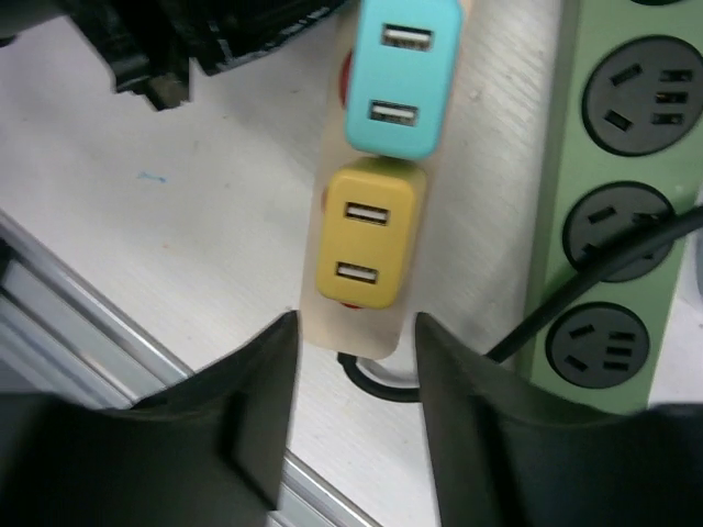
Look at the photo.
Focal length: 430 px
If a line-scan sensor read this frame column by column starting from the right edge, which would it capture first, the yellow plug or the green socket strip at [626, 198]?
The green socket strip.
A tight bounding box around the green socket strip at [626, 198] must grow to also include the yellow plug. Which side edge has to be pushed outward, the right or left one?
Left.
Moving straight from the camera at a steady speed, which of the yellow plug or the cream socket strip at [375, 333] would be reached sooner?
The yellow plug.
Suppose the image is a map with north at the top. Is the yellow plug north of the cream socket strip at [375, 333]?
Yes.
